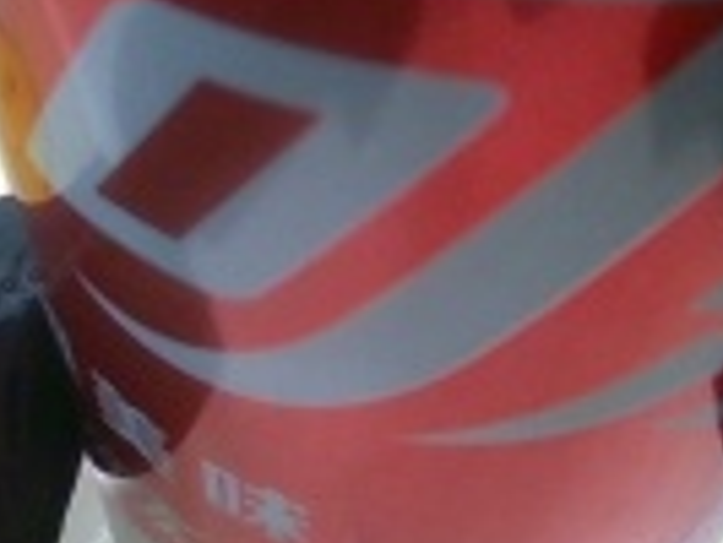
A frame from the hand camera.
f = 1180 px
(1) what is distance of the point at column 46, row 502 to the camera
Answer in centimeters. No need to be exact.
Solution: 9 cm
(2) From the point at column 209, row 203, how far is the point at column 415, row 523? Answer in centimeters. No need to be exact.
Solution: 3 cm
(3) camera to the point at column 19, row 523 distance pls
Answer in centimeters. No need to be exact.
Solution: 8 cm
(4) What distance separates the point at column 415, row 523 from the camera? Answer in centimeters. No need to be exact.
Solution: 7 cm
(5) What is the depth value of the point at column 671, row 247? Answer in centimeters. No need to be exact.
Solution: 5 cm
(6) the camera and the point at column 209, row 203 more than 3.9 cm apart?
Solution: Yes
(7) Tell me how far into the scene the point at column 426, row 377 sits, measured from the camera. Answer in centimeters. No need to be exact.
Solution: 6 cm
(8) Depth reading at the point at column 519, row 458? Answer in centimeters. No need to be exact.
Solution: 7 cm
